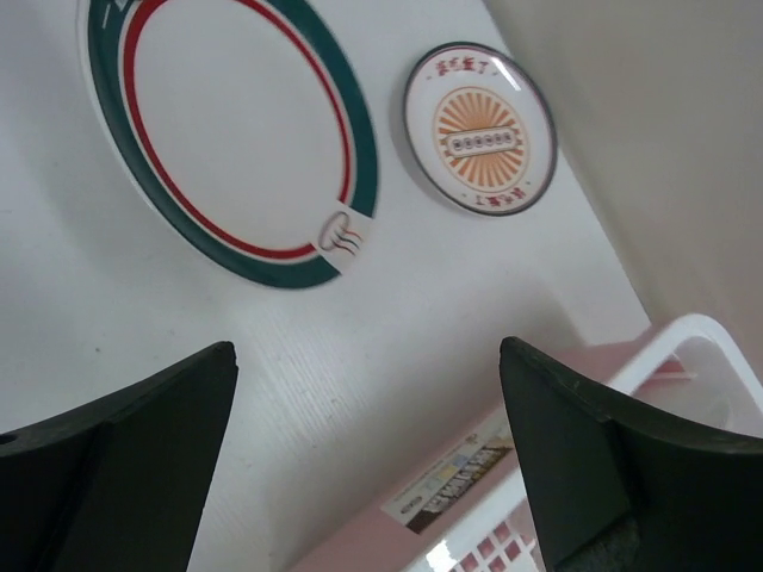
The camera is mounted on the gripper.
<question>For the orange-patterned plate near (x=478, y=129), what's the left/right correction for the gripper, in inches? Reply in plain English.</question>
<answer>It's 4.0 inches right.</answer>
<question>what's the side-to-side gap from the fingers to the green-rimmed plate near (x=227, y=131)
In inches, please. Reply in plain English.</question>
<answer>About 5.0 inches left.</answer>
<question>Estimate how far from the lens the orange-patterned plate near (x=478, y=129) is. In inches, please. Reply in plain English.</question>
<answer>Somewhere near 18.5 inches.</answer>
